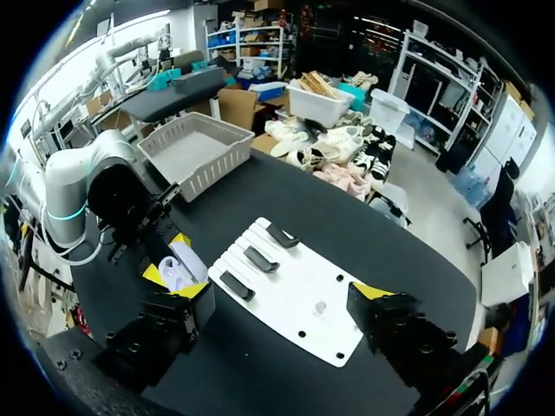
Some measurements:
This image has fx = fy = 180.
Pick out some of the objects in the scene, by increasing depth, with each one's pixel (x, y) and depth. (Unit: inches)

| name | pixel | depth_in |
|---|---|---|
| white plastic board | [304, 302] | 11.3 |
| gray plastic basket | [192, 151] | 20.5 |
| pink cloth | [353, 184] | 27.6 |
| black white sneaker | [379, 171] | 30.3 |
| white shoe | [310, 159] | 30.7 |
| white shoe | [348, 140] | 34.0 |
| white storage bin | [388, 111] | 38.0 |
| white storage bin | [304, 104] | 40.8 |

